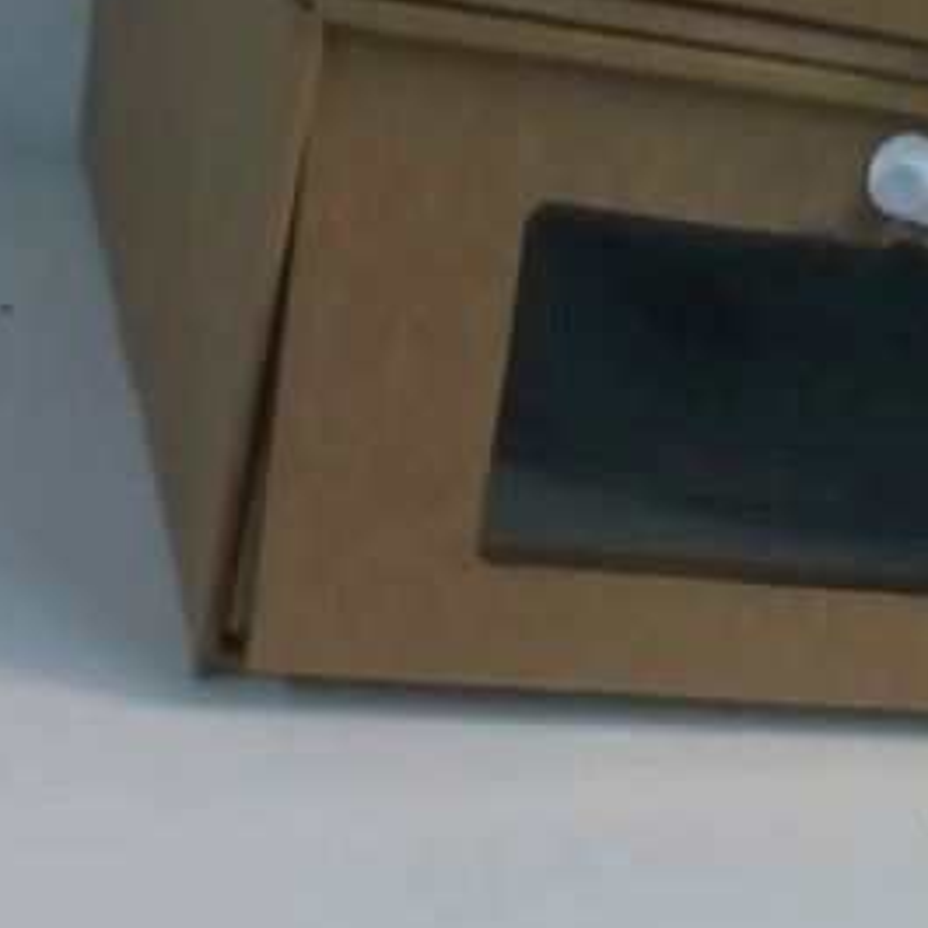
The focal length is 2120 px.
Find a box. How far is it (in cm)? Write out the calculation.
Position in the image: (555, 376)
Edge pixels: (703, 693), (831, 72)
Size in the image = √((831 - 703)² + (693 - 72)²) = 634 px
True size ≈ 12.8 cm
Distance = focal length × true size / size in the image = 2120 × 12.8 / 634 = 42.8 cm
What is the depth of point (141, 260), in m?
0.514
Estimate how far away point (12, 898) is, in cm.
34.4
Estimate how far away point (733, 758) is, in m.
0.440
